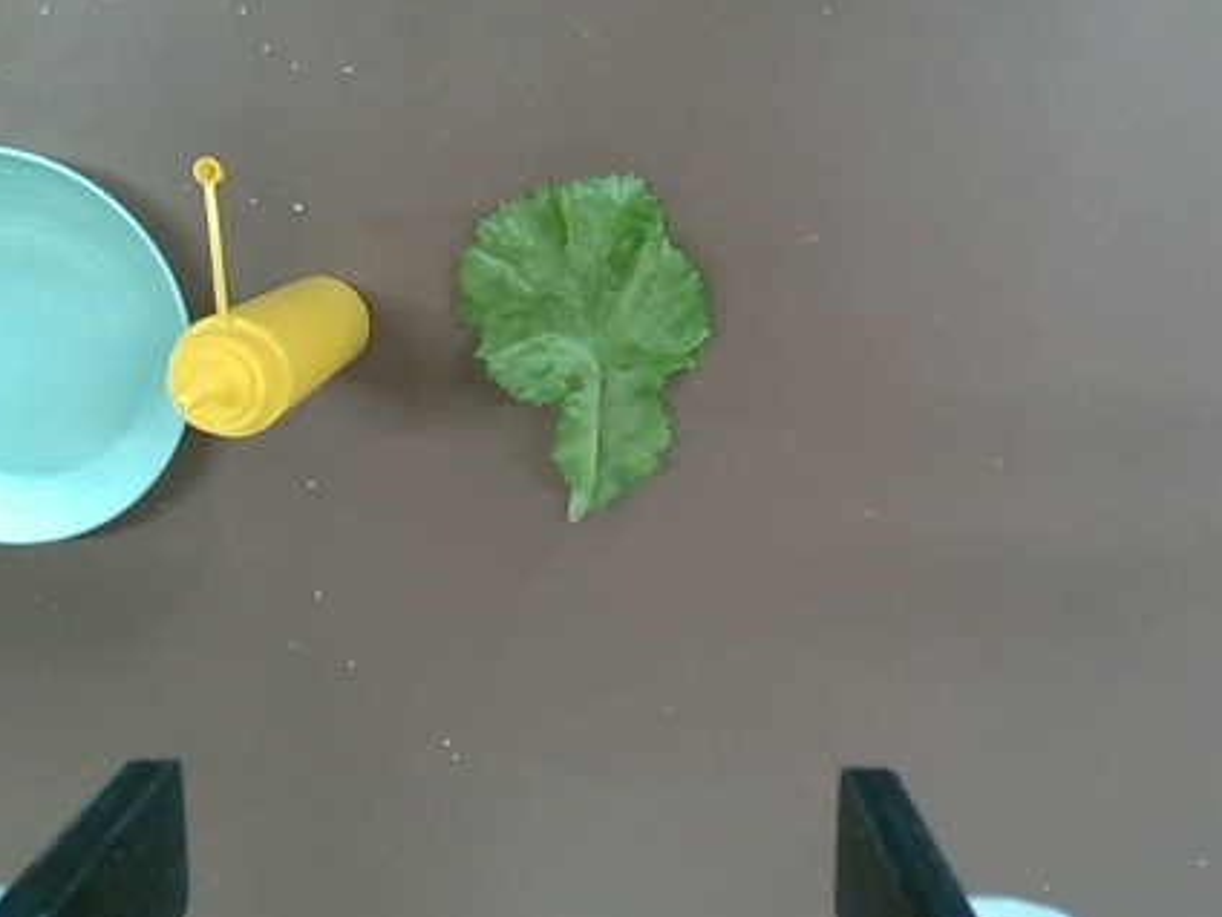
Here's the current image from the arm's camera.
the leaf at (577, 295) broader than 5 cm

Yes

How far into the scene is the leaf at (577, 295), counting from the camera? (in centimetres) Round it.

Depth: 54 cm.

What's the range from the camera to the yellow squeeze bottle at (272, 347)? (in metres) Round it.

Looks like 0.43 m.

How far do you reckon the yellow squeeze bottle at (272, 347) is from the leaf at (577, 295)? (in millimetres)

My estimate is 167 mm.

